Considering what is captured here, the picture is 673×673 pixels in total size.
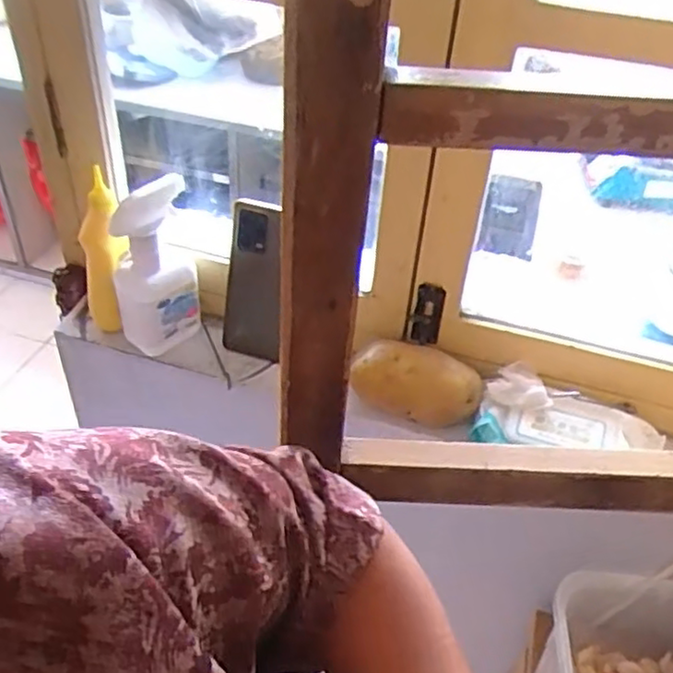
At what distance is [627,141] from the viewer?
0.319 meters

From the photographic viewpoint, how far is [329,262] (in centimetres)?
36.0

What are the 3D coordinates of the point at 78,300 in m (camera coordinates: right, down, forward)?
(-0.295, -0.042, 0.790)

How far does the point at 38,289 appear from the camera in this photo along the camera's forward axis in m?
2.306

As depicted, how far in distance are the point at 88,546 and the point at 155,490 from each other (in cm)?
5.4

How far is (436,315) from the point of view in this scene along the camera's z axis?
69.4cm

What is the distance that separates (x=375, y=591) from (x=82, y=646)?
186 millimetres

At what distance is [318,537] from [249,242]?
1.326ft

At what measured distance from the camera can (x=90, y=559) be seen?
0.221m

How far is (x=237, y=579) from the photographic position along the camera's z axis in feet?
0.970

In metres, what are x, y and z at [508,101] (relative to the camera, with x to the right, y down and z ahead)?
(0.077, -0.105, 0.308)

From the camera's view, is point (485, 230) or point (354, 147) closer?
point (354, 147)

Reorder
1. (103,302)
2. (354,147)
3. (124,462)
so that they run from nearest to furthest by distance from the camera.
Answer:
1. (124,462)
2. (354,147)
3. (103,302)

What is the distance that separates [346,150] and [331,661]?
0.263 m

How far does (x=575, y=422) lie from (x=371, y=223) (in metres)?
0.272

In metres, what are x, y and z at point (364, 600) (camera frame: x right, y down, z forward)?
(0.015, 0.139, 0.363)

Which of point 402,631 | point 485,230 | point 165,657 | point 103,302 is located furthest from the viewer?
point 103,302

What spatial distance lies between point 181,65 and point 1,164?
2.573 ft

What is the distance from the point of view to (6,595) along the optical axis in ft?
0.665

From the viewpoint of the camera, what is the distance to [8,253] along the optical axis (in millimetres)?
2447

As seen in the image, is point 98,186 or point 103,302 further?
point 103,302

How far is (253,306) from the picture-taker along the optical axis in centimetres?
72.3

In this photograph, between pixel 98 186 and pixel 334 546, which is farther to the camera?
pixel 98 186
